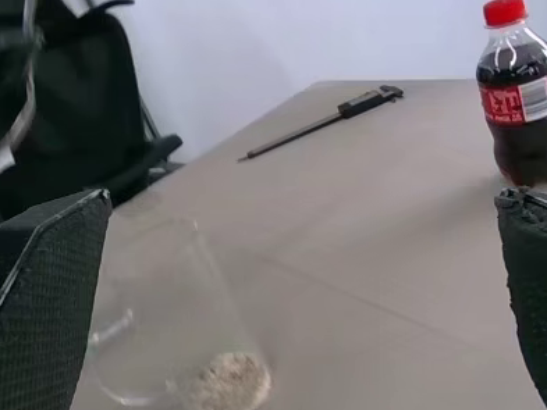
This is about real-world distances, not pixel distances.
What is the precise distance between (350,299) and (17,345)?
0.356 metres

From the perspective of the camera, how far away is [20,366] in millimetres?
64

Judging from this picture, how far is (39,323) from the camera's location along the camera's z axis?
69 millimetres

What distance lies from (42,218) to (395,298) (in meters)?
0.341

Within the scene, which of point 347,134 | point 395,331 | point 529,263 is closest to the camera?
point 529,263

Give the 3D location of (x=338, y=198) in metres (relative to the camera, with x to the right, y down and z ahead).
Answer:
(0.064, -0.007, 0.540)

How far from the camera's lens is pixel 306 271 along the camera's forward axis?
1.487ft

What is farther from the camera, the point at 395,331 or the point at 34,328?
the point at 395,331

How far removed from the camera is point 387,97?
72.0 centimetres

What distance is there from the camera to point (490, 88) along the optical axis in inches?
16.17

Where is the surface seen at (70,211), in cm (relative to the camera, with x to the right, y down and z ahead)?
(-3.1, 0.1, 8.2)

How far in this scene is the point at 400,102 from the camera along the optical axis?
27.79 inches

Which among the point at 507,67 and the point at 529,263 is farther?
the point at 507,67

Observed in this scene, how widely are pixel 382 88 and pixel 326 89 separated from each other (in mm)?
125

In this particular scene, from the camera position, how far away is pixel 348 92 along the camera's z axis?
2.636 feet

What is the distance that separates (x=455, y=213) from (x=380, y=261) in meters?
0.077

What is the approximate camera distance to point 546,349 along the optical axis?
0.084 m

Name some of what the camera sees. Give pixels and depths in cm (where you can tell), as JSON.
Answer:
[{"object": "dark metal caliper", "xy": [324, 120], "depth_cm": 73.6}, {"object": "clear glass mug", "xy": [164, 310]}]
